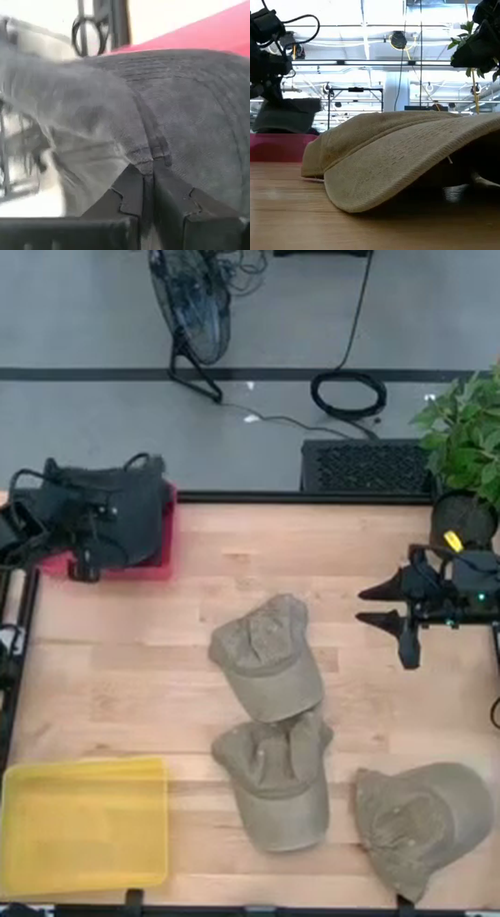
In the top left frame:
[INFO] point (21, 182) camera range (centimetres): 242
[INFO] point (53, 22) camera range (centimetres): 183
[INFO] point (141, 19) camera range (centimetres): 28
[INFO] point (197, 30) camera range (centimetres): 23
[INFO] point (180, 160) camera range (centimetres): 11
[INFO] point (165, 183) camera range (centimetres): 8
